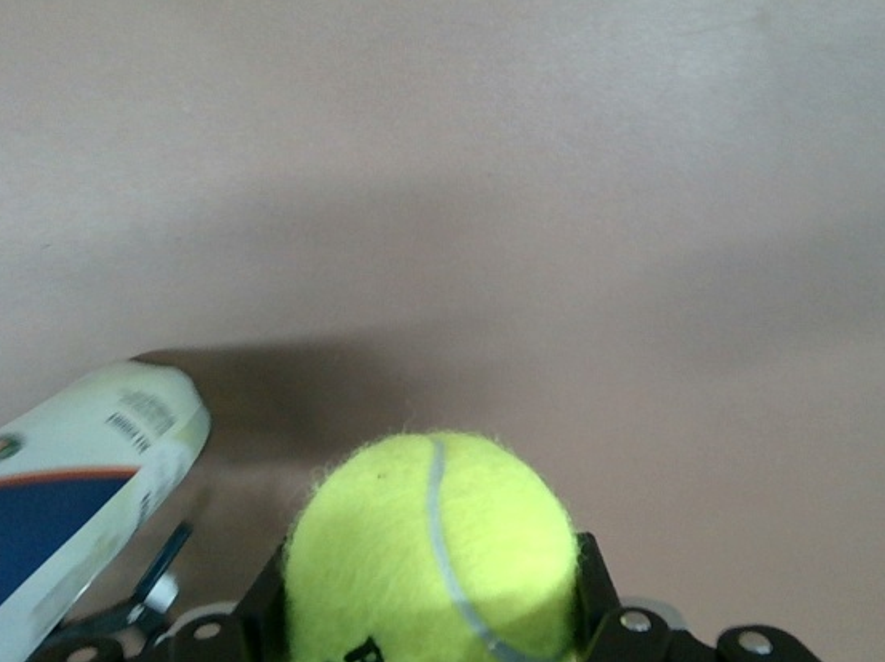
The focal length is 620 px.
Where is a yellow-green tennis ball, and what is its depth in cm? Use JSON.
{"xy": [431, 563], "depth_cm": 11.3}
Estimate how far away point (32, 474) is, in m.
0.23
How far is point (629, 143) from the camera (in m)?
0.31
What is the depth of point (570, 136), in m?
0.31
